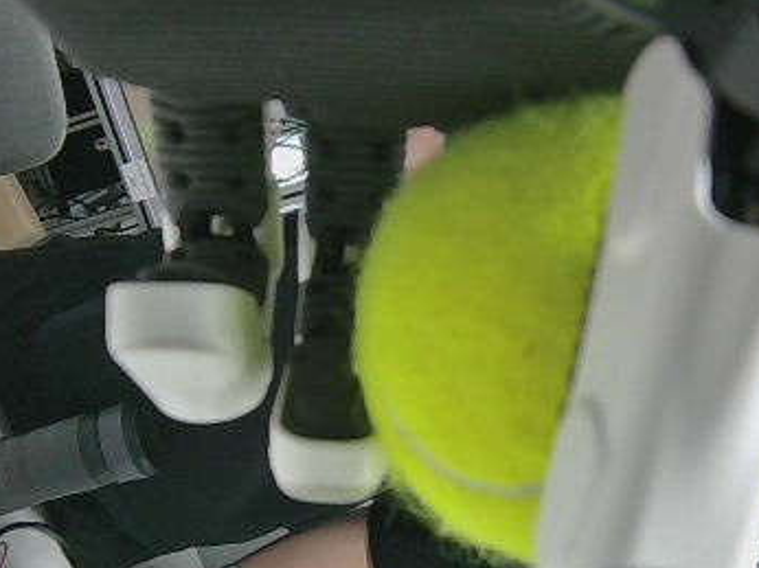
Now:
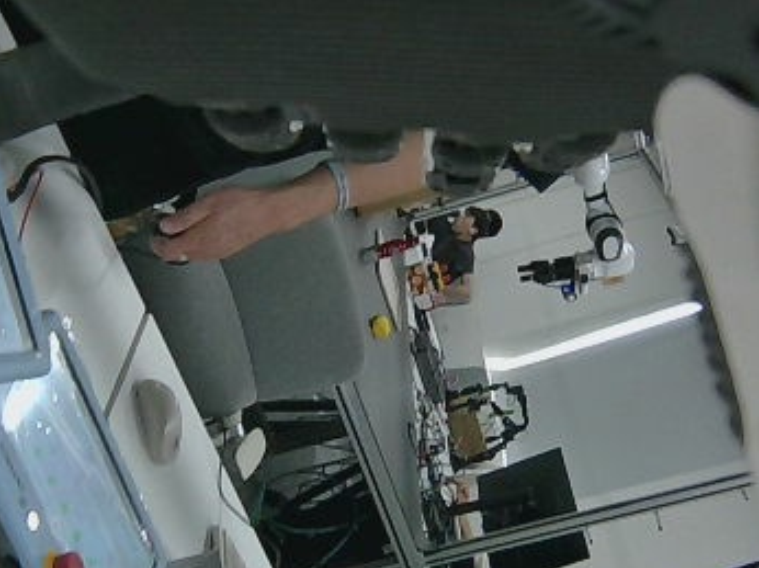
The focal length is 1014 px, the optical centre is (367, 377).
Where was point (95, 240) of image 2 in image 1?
out of view
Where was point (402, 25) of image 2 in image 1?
on the gripper
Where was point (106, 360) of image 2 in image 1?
out of view
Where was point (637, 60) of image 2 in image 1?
on the gripper
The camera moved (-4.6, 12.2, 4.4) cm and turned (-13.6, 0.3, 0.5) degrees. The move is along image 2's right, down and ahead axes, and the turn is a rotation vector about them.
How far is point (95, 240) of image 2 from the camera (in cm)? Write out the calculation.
Same point in image 1: out of view, so can't triangulate
Depth ~ 112.2 cm
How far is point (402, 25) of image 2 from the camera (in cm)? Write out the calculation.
Same point in image 1: it moves with the camera, so can't triangulate
Depth ~ 8.8 cm
